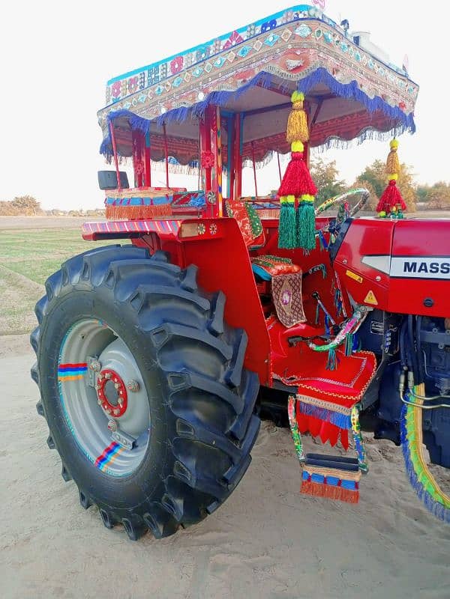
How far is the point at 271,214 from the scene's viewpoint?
3.23 meters

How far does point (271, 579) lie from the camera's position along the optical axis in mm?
1881

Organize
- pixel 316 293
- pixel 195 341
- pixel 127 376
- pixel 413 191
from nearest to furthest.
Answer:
1. pixel 195 341
2. pixel 127 376
3. pixel 316 293
4. pixel 413 191

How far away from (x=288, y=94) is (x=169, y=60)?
715mm

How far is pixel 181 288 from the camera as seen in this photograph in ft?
6.56

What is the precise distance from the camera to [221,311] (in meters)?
2.02

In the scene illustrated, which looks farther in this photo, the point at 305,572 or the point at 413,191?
the point at 413,191

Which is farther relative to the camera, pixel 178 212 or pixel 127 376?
pixel 178 212

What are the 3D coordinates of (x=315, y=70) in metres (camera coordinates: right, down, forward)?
(0.40, -1.02, 1.95)

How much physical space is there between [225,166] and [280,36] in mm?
1189

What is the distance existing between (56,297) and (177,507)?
3.91ft

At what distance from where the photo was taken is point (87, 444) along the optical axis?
7.85 feet

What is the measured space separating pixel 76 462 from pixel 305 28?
2.38 m

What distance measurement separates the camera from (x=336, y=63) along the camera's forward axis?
2.04 metres

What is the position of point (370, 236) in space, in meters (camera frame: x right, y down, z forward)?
(0.66, -0.28, 1.98)

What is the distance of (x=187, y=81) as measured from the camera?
240 centimetres

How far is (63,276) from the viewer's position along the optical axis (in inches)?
89.3

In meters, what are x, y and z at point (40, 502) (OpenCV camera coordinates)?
(-1.02, 1.13, 2.43)

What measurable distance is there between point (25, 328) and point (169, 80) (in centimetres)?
485

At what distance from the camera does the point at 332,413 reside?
2.03m

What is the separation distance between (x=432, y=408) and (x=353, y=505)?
85 cm

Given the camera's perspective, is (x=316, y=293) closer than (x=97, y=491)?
No

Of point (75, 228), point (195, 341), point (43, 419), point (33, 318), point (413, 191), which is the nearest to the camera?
point (195, 341)
